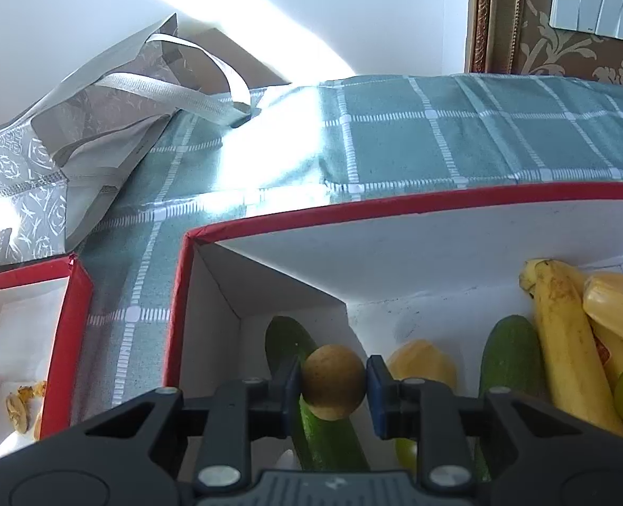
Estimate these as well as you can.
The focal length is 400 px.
Looking at this photo, would you say pixel column 380, row 147 is nearer to the camera than pixel column 274, row 285? Yes or no?
no
Looking at this photo, would you say pixel column 349, row 318 is nearer to the camera than pixel column 384, row 138? Yes or no?
yes
Looking at this photo, would you say pixel column 71, row 84 is nearer to the camera than pixel column 197, row 410? Yes or no?
no
What's the camera's distance to pixel column 194, row 127, in centimeters? Digits only.
42.9
Please compute the straight-line distance between pixel column 380, row 147 and pixel column 71, row 84. Give it in centimeters. Digits only.
36.9
Distance between pixel column 274, row 285 and pixel column 349, row 318 please
Give it in centimeters. Digits only.
5.5
